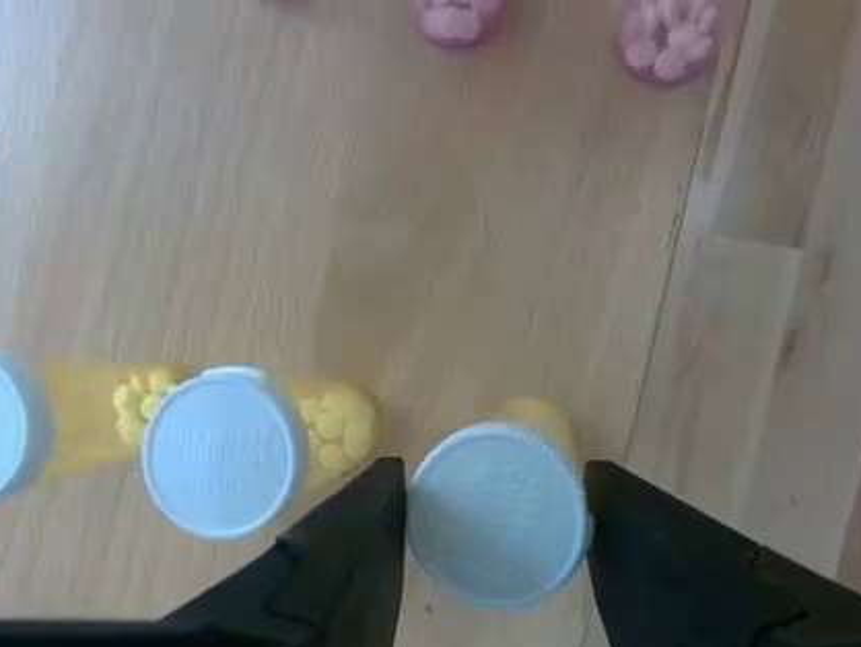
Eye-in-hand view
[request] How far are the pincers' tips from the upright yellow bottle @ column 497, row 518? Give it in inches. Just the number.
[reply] 0.6
